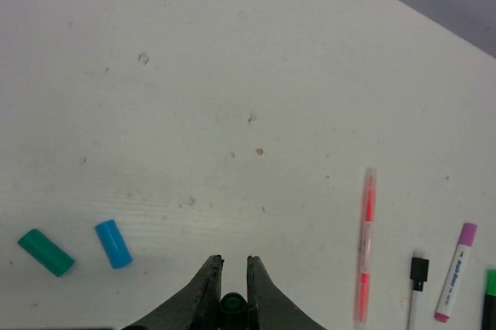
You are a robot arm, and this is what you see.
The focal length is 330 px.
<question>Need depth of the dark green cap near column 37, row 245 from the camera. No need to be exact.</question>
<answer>19 cm</answer>
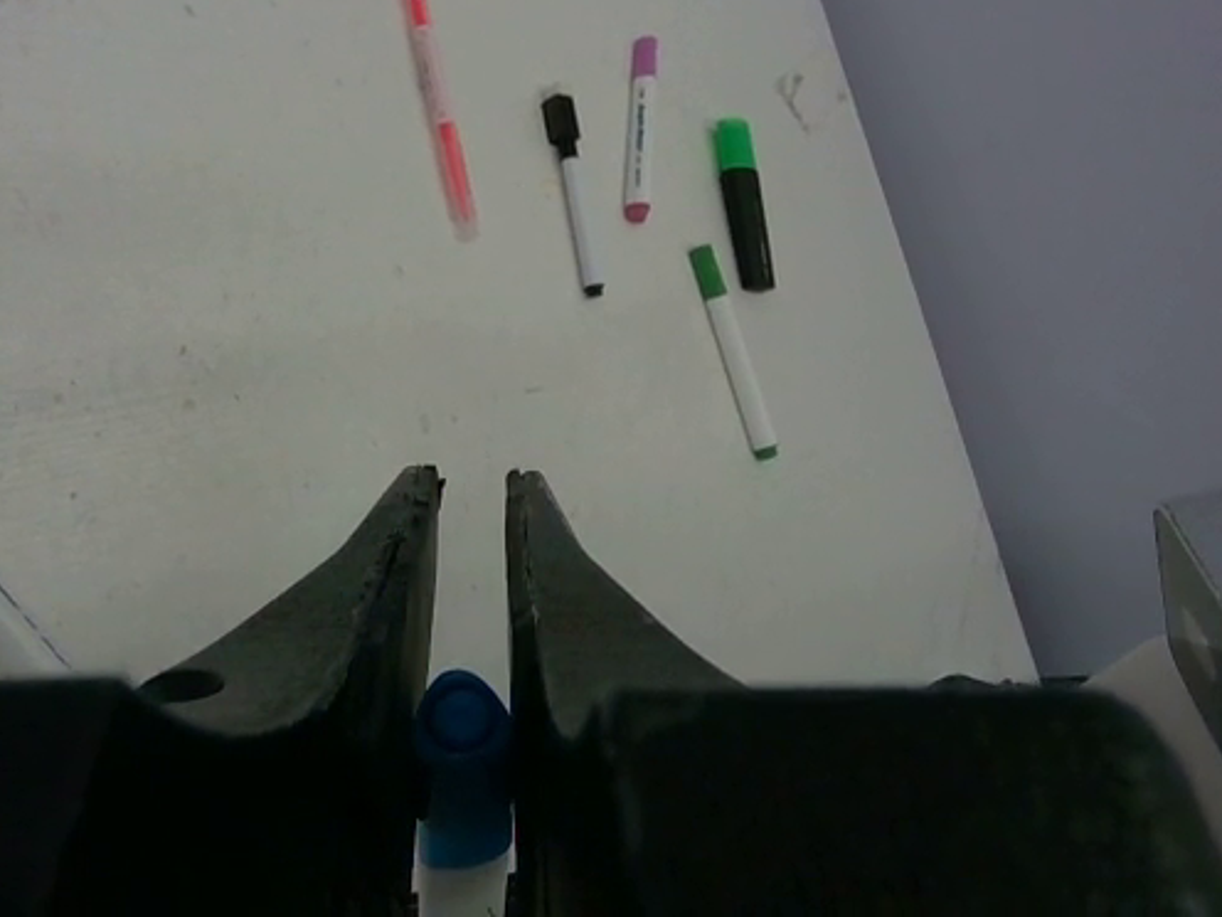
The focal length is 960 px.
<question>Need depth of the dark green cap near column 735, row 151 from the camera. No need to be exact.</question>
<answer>58 cm</answer>
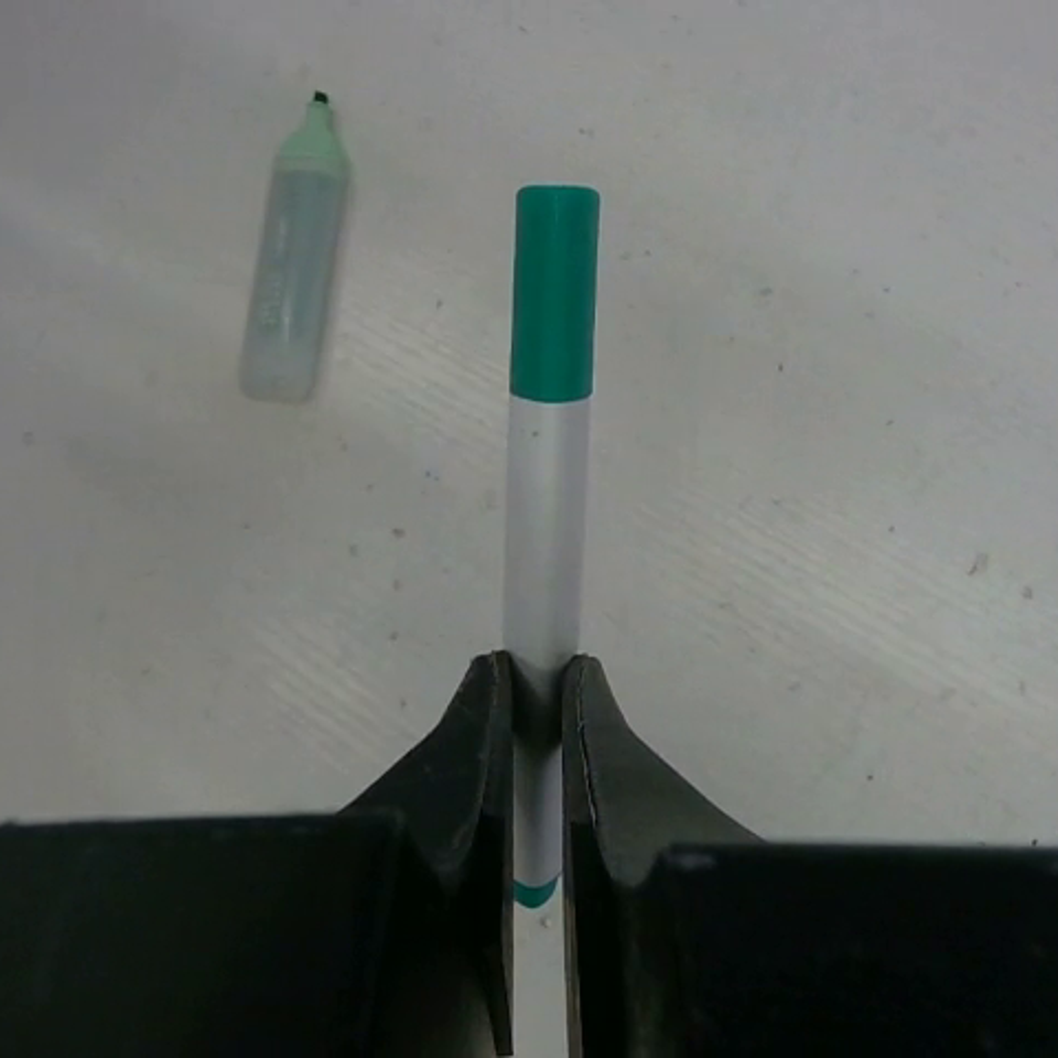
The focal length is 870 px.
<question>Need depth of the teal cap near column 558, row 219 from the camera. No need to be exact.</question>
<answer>12 cm</answer>
